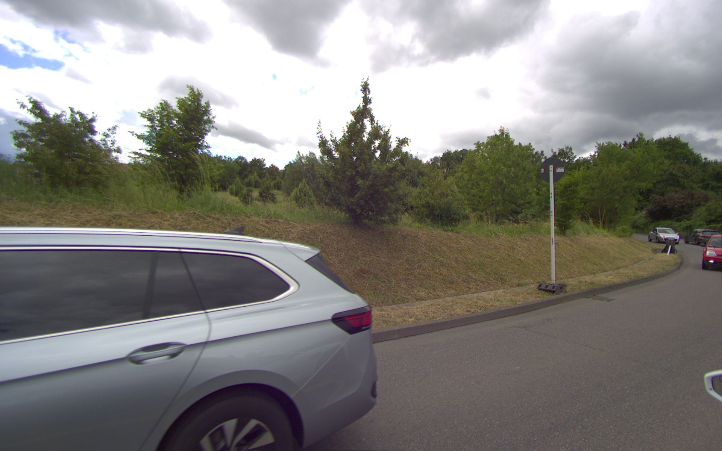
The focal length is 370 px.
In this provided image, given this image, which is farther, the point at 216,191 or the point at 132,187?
the point at 216,191

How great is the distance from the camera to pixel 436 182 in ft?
44.6

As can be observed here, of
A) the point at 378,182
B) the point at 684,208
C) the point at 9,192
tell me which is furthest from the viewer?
the point at 684,208

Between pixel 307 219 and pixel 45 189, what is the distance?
5036 mm

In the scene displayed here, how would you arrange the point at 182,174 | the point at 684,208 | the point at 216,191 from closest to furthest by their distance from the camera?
the point at 216,191 < the point at 182,174 < the point at 684,208

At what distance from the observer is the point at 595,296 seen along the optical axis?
8815mm

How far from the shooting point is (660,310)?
23.8 ft

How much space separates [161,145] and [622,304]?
11.5 m

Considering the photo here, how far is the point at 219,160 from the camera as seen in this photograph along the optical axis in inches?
446

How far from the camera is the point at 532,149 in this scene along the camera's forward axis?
57467mm

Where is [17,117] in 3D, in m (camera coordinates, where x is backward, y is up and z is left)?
(-7.10, 2.05, 6.65)

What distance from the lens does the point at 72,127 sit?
7.41 metres

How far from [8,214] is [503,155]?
51.2 feet

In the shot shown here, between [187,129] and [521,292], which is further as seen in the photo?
[187,129]

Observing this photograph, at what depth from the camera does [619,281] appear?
10.7 metres

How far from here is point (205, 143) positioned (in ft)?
37.0

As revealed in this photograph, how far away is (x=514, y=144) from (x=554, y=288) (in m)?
9.50

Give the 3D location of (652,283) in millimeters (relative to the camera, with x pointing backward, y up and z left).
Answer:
(-10734, -1539, -8390)

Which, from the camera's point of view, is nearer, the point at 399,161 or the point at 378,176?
the point at 378,176

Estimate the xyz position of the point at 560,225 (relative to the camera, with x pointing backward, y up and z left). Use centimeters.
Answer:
(-1676, 13, -892)

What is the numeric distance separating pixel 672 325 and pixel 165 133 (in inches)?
450

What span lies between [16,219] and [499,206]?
1519cm

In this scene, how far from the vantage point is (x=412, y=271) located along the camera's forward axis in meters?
2.79
